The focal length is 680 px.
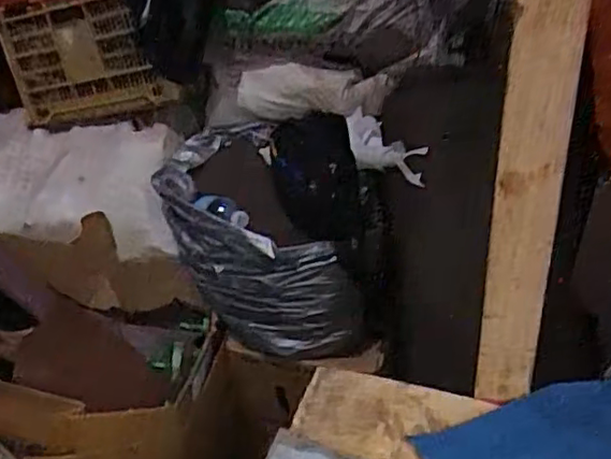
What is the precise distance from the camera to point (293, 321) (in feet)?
4.450

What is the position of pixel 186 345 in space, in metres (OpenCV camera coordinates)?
(-0.276, 0.269, 1.560)

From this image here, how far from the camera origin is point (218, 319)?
1.408 metres

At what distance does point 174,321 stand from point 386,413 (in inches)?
46.43

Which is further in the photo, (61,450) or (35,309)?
(35,309)

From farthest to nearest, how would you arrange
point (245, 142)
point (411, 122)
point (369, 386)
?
point (245, 142) > point (411, 122) > point (369, 386)

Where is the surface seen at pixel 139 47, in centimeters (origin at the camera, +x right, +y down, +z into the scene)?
(-38.2, -41.7, 154.7)

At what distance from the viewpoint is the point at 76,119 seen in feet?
5.726

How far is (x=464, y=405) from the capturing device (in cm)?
50.5

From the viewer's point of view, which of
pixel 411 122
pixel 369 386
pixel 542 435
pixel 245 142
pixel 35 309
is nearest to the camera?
pixel 542 435

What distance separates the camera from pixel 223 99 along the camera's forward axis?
1.524 m

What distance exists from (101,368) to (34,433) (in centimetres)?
30.1

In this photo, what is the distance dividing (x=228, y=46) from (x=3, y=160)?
0.694 metres

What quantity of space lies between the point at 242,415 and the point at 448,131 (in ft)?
2.337

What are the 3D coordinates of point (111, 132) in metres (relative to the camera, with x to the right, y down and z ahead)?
(-0.482, -0.240, 1.667)

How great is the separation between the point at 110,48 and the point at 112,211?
384 millimetres

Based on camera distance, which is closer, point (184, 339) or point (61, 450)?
point (61, 450)

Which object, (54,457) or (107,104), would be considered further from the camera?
(107,104)

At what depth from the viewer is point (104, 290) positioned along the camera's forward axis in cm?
164.8

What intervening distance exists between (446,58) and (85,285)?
100.6cm

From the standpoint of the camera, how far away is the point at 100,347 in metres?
1.618

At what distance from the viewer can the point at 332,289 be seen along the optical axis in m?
1.298

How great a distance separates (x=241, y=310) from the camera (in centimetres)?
137.7
